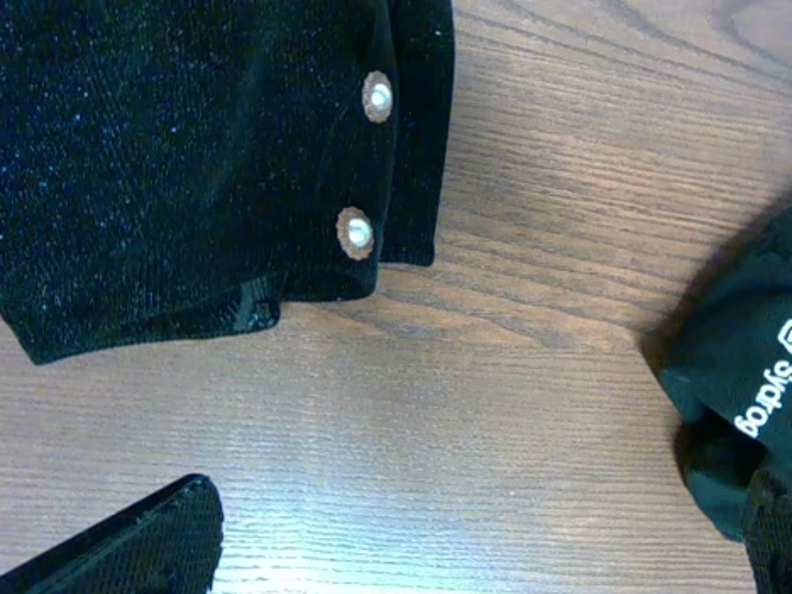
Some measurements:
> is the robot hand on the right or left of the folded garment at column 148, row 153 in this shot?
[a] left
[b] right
b
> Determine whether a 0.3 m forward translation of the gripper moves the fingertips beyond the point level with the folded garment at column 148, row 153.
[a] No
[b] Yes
b
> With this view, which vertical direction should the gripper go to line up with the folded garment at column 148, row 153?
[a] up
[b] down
a
